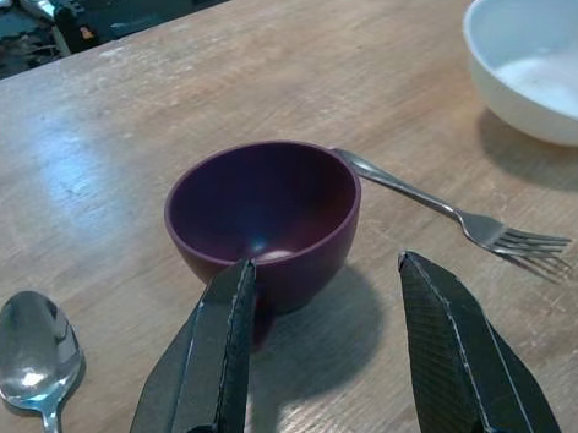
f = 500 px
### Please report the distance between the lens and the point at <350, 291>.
Maybe 27.7 centimeters.

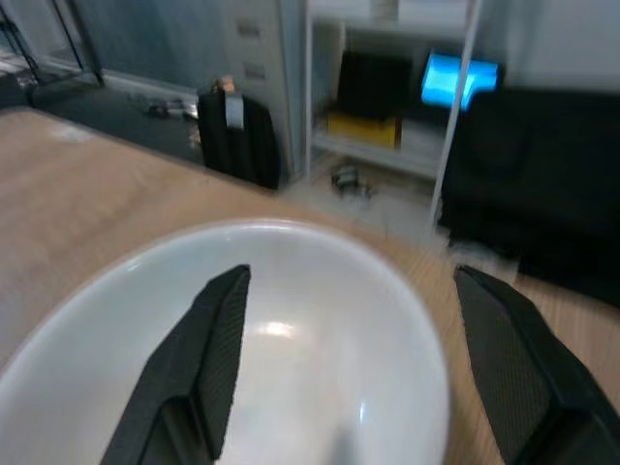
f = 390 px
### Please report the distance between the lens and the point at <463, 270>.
Maybe 10.3 centimeters.

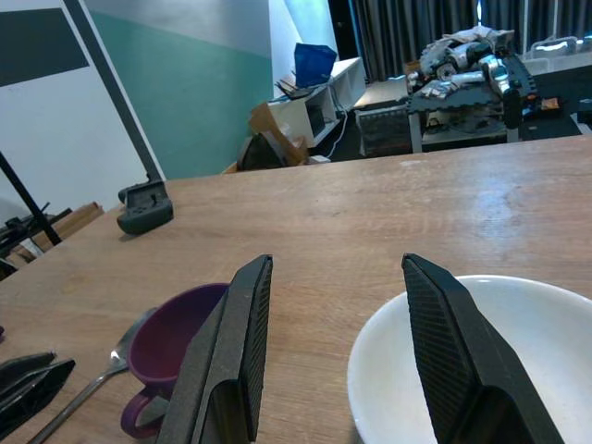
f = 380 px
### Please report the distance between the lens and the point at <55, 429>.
Maybe 29.2 centimeters.

